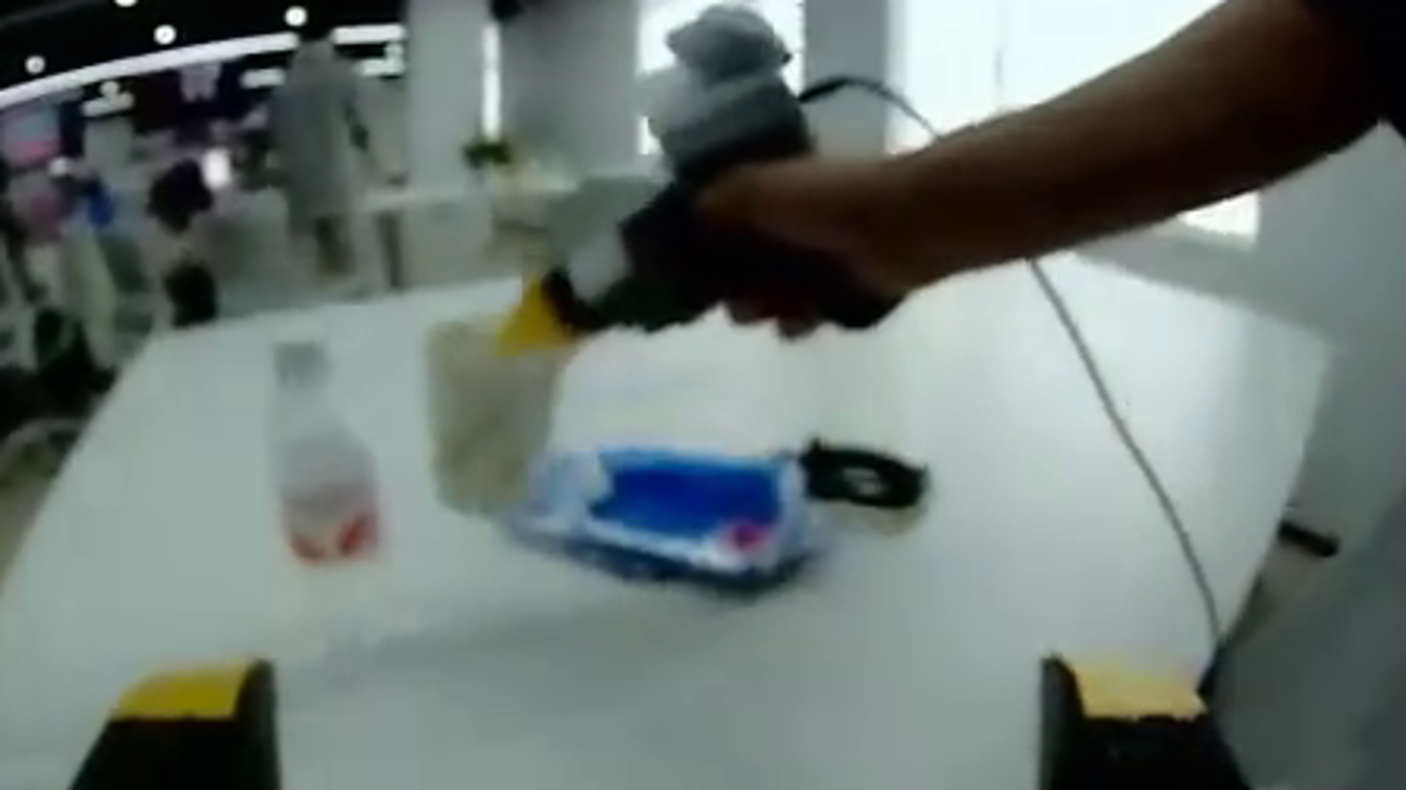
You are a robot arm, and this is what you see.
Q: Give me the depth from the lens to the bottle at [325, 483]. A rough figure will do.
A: 11 inches
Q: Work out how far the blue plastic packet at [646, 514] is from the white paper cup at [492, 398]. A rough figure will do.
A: 6 inches
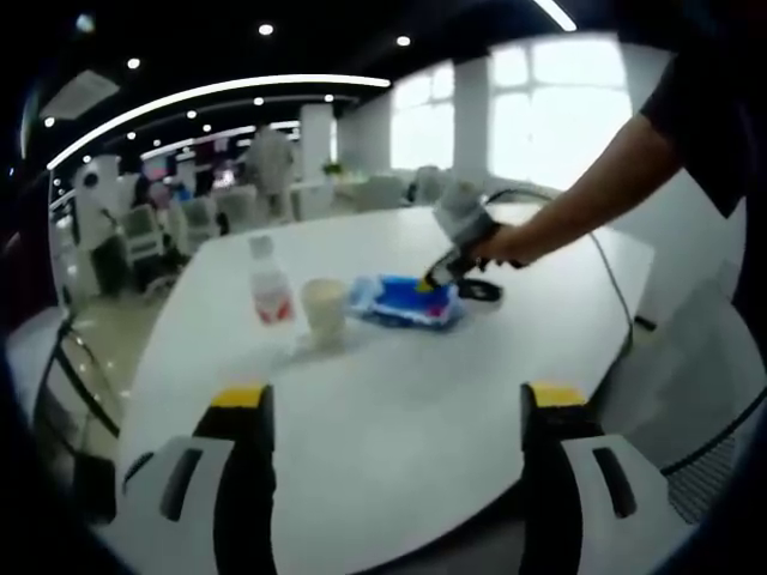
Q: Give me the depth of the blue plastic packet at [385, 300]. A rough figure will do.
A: 18 inches
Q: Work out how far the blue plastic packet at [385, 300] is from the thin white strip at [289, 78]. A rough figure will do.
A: 180 inches
